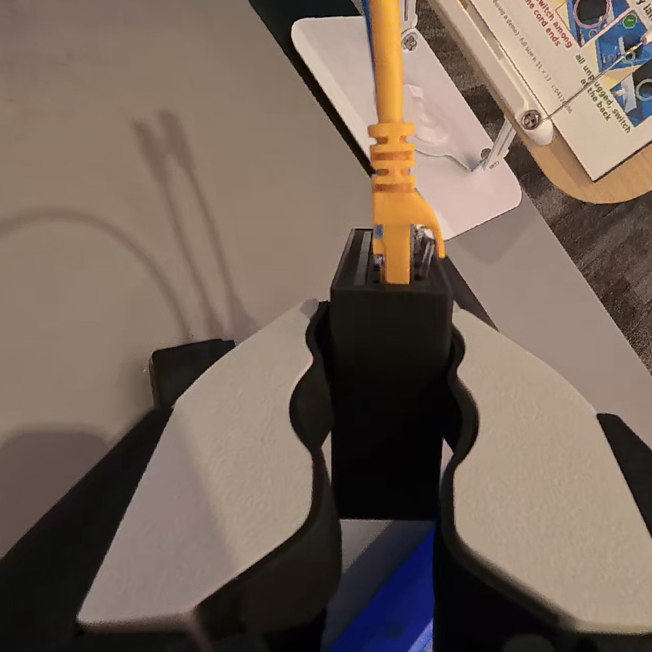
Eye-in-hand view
As seen in the photo, which lies farther from the camera: point (502, 325) or point (448, 122)?
Point (448, 122).

How far is point (521, 452) from where the picture was taken?
8.1 centimetres.

Point (262, 221) or point (293, 650): which one is farther away from the camera?
Point (262, 221).

Tell me the distance from the viewpoint to point (474, 233).
48.4 centimetres.

What's the range from the camera to point (70, 605)?
6.4 centimetres.

